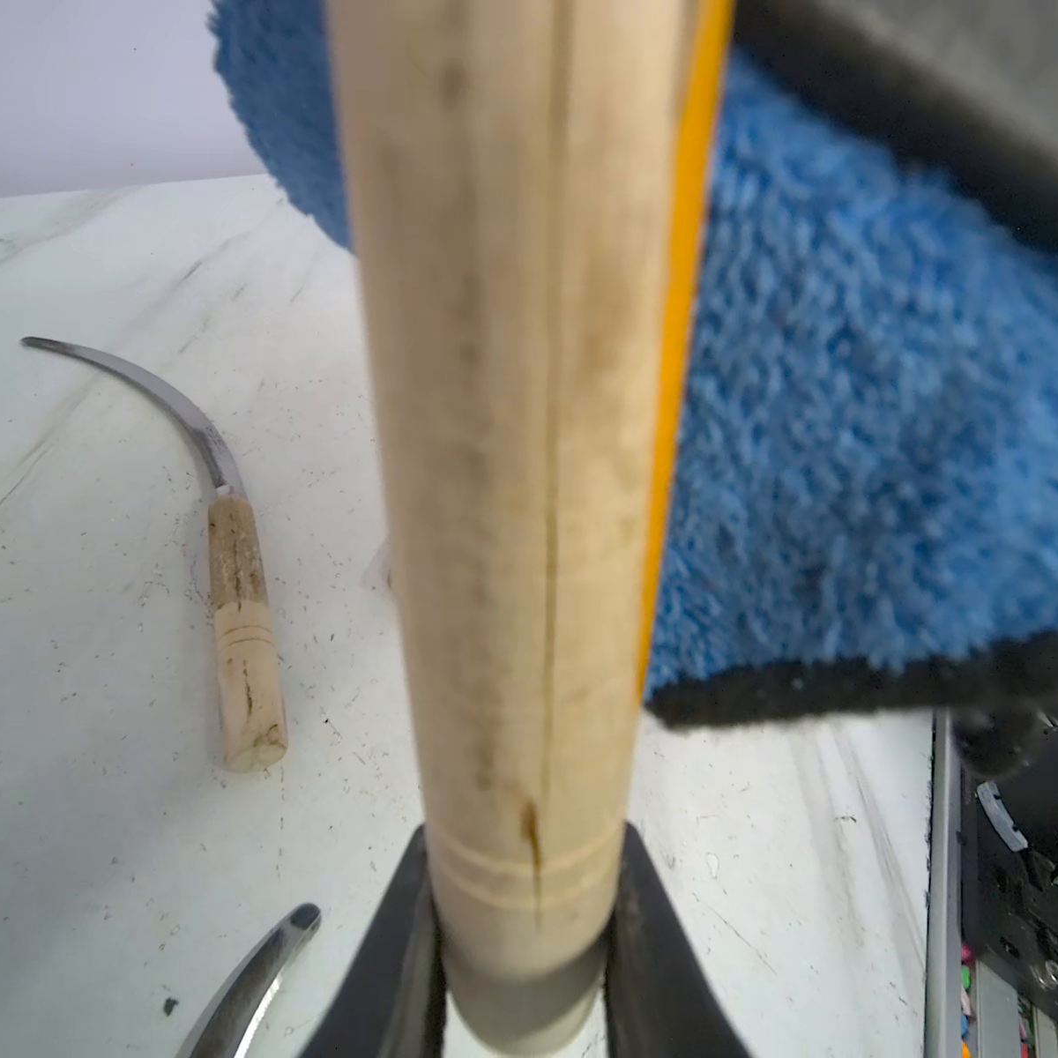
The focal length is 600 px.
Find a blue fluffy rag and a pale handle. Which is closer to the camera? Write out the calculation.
Blue fluffy rag: at (960, 468), depth ≈ 4.7 cm
Pale handle: at (249, 681), depth ≈ 23.6 cm
Comparison: 4.7 < 23.6
Closer: blue fluffy rag
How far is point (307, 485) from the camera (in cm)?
34.5
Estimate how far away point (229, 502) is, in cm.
29.4
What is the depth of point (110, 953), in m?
0.19
